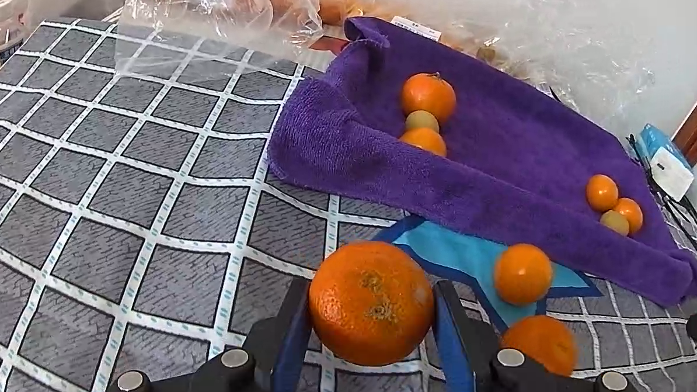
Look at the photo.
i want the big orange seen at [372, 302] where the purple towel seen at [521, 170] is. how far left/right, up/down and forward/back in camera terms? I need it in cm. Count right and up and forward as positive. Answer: +12.3, +5.2, +17.6
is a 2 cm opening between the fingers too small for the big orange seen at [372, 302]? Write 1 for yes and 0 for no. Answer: 1
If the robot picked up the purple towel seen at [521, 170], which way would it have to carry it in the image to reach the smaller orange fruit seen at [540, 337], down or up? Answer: down
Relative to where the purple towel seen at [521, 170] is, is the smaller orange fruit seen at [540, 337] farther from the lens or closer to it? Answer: closer
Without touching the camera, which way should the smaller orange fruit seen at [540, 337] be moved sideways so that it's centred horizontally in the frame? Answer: left
